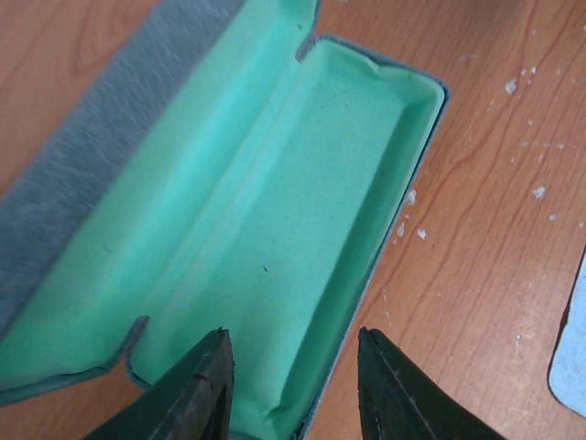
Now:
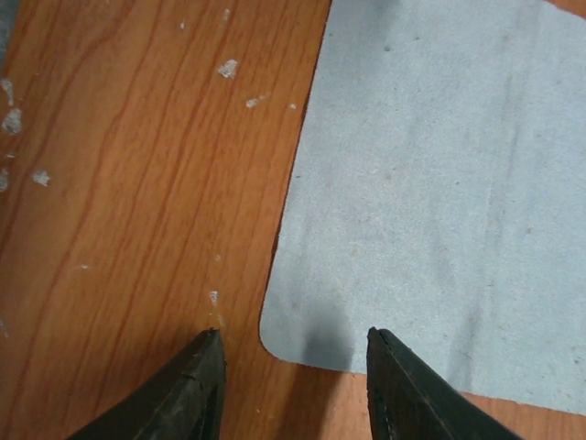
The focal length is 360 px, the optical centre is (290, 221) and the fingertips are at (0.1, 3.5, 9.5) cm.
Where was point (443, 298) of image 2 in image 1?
out of view
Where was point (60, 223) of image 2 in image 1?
[429, 263]
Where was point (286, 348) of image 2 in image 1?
[569, 398]
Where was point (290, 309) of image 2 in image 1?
[572, 370]
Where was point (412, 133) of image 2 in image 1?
out of view
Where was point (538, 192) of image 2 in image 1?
out of view
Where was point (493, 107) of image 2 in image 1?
out of view
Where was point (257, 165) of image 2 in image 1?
[554, 258]
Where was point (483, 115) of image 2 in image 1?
out of view
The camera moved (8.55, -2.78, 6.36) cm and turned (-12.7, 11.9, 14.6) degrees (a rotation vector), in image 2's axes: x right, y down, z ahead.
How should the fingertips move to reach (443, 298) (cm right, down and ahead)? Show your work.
In image 1: out of view, so can't triangulate
Estimated depth ≈ 11.2 cm
Right of the camera = (x − centre x) × depth ÷ focal length = (443 − 290) × 11.2 ÷ 360 = 4.8 cm
Down from the camera = (y − centre y) × depth ÷ focal length = (298 − 221) × 11.2 ÷ 360 = 2.4 cm
From the fingertips = (right, down, depth) − fingertips = (4.8, 2.4, 11.2) − (0.1, 3.5, 9.5) = (4.7, -1.1, 1.7) cm
Would the fingertips close on that exact spot? no
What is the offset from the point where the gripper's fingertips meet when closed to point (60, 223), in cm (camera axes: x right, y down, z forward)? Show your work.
In image 1: (429, 263)
Lens distortion: small
With the camera's turn undone = (429, 263) rotated by (12.7, -11.9, -14.6) degrees = (345, 158)
Parallax in x = 345 − 60 = 285 px
Pixels from centre = 345 − 290 = 55 px
Depth = (focal length × move right − pixels from centre × move ahead) ÷ parallax = (360 × 8.55 − 55 × 6.36) ÷ 285 = (3078 − 349.8) ÷ 285 = 2728.2 ÷ 285 = 9.6 cm
Right of the camera = (x − centre x) × depth ÷ focal length = (60 − 290) × 9.6 ÷ 360 = -6.1 cm
Down from the camera = (y − centre y) × depth ÷ focal length = (223 − 221) × 9.6 ÷ 360 = 0.1 cm
From the fingertips = (right, down, depth) − fingertips = (-6.1, 0.1, 9.6) − (0.1, 3.5, 9.5) = (-6.2, -3.4, 0.1) cm
Would the fingertips close on that exact spot? no
